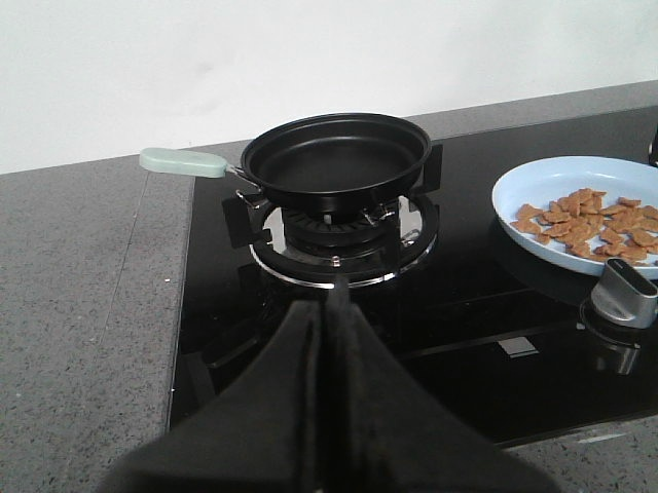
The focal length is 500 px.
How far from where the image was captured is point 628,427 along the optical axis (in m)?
0.29

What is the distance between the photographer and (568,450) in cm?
28.5

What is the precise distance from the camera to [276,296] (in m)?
0.41

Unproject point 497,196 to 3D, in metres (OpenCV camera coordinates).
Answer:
(0.155, -0.025, 0.470)

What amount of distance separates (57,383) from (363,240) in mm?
251

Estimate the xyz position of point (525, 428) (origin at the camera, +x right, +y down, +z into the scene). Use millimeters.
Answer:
(114, 119, 296)

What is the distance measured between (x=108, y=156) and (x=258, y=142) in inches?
12.56

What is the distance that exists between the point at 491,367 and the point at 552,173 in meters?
0.26

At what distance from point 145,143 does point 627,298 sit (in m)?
0.59

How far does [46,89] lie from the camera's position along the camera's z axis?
0.63 metres

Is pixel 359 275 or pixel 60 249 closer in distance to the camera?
pixel 359 275

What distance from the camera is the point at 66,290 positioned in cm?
44.9

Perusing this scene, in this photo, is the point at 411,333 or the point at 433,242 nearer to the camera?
the point at 411,333

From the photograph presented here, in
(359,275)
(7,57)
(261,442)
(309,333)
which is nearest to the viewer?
(261,442)

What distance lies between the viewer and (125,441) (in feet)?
1.03

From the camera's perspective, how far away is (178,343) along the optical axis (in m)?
0.38

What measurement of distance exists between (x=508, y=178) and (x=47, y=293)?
17.28 inches

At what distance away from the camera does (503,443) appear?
0.29m

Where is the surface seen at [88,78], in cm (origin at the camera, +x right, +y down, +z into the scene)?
(-29.8, -18.0, 62.8)

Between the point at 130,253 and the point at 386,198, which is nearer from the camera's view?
the point at 386,198

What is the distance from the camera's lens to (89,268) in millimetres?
474

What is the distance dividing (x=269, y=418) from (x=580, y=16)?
30.88 inches

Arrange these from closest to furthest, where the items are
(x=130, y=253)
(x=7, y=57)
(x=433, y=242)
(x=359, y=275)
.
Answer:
1. (x=359, y=275)
2. (x=433, y=242)
3. (x=130, y=253)
4. (x=7, y=57)
